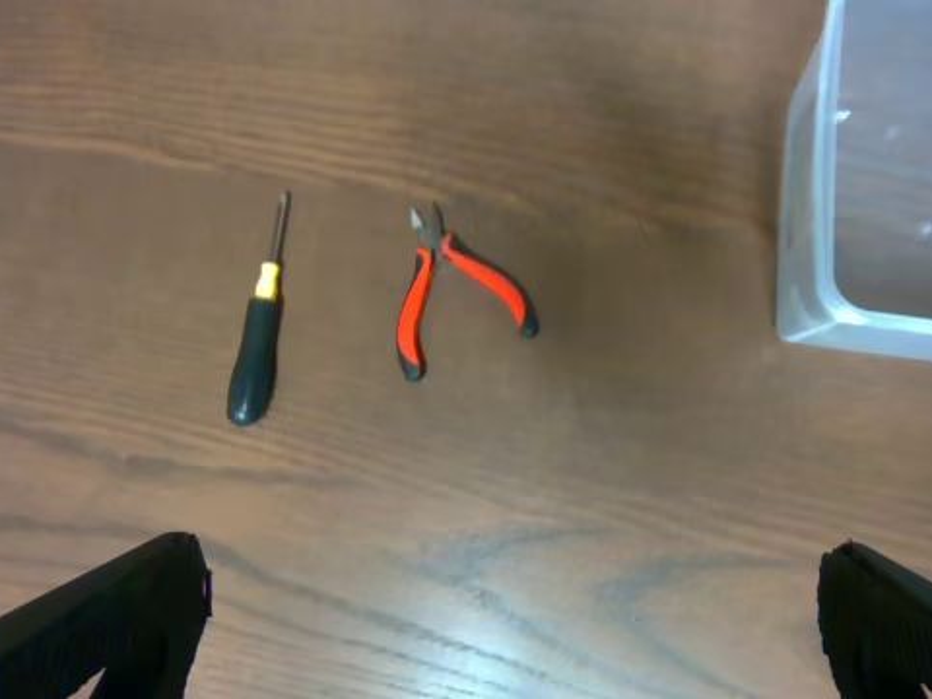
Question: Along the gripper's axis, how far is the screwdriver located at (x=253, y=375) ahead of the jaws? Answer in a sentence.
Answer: Projected onto the approach axis, the distance from the fingertips to the screwdriver located at (x=253, y=375) comes to 25.6 cm.

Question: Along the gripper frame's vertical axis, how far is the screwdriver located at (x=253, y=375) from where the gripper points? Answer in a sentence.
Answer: In gripper coordinates, the vertical correction needed to align with the screwdriver located at (x=253, y=375) is 10.5 cm down.

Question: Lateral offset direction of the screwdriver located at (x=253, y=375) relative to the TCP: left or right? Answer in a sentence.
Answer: With the gripper as reference, the screwdriver located at (x=253, y=375) sits to the left.

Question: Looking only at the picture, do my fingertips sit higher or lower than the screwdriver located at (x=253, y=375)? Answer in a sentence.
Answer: The fingertips are lower in the picture.

